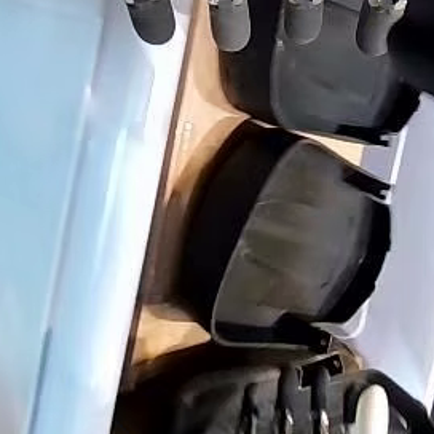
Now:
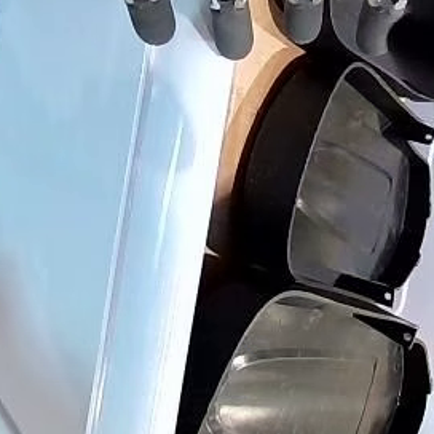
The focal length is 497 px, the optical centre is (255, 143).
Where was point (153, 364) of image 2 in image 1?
[81, 395]
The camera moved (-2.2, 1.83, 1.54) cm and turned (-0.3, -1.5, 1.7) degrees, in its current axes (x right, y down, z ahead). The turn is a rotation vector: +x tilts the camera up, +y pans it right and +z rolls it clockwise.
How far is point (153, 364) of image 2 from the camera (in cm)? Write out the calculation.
In image 1: (81, 395)
Lens distortion: small
Corrected for the turn = (81, 395) rotated by (0.3, 1.5, -1.7) degrees = (103, 394)
Shift in x = 103 − 153 = -50 px
Pixels from centre = 103 − 255 = -152 px
Depth = (focal length × move right − pixels from centre × move ahead) ÷ shift = (497 × (-2.2) − (-152) × 1.54) ÷ (-50) = (-1093.4 − (-234.08)) ÷ (-50) = -859.32 ÷ (-50) = 17.2 cm
